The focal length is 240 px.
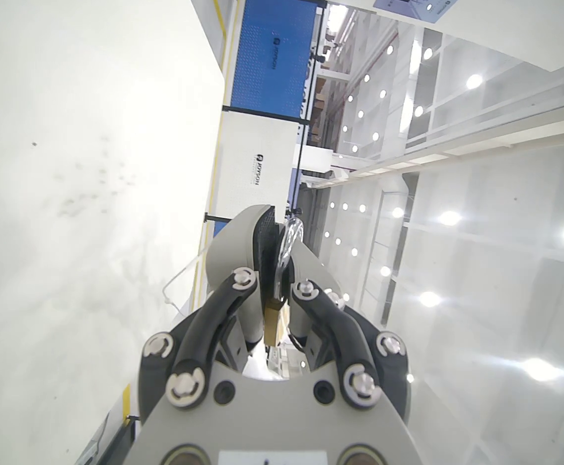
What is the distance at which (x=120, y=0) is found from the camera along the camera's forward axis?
0.597ft

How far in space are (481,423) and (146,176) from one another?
674.2 cm

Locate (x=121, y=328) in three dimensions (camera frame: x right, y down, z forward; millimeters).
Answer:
(-221, 133, 318)

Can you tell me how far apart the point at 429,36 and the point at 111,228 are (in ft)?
22.718

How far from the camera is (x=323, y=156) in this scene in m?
6.166

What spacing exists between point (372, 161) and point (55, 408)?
22.294ft

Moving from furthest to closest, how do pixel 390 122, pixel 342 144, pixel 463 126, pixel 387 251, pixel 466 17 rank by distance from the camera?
pixel 342 144, pixel 387 251, pixel 390 122, pixel 463 126, pixel 466 17

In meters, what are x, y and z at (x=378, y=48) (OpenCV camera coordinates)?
(2.290, -4.386, 5.374)

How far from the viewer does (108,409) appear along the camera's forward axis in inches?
12.60

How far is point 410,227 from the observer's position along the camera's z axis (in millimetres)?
5740

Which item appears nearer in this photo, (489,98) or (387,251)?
(489,98)

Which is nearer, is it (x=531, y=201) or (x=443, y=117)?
(x=531, y=201)

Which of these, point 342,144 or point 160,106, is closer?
point 160,106

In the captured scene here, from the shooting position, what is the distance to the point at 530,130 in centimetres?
399.6

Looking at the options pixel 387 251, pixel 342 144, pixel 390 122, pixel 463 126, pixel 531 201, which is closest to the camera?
pixel 531 201

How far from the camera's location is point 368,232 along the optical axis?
6.558 metres

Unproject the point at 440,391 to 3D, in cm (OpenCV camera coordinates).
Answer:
(343.3, 345.4, 496.8)

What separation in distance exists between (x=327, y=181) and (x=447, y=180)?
10.030ft

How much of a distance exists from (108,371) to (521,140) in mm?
6439

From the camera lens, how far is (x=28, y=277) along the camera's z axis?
0.158 metres

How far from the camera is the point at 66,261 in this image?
19.3cm

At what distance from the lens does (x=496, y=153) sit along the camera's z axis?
4484 mm

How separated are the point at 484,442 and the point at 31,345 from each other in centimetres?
689.7
